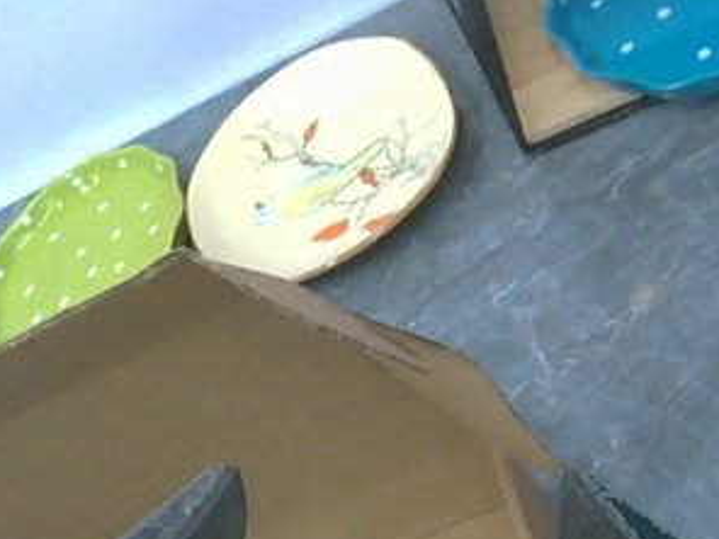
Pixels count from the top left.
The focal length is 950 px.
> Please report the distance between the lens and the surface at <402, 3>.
0.727 m
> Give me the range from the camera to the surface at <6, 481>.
0.293 m
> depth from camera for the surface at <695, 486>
0.415 m
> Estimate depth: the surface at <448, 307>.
0.543 m
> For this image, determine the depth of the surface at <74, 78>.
0.783 m
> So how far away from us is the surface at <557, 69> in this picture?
0.584 m
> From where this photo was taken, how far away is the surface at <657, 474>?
0.427 m
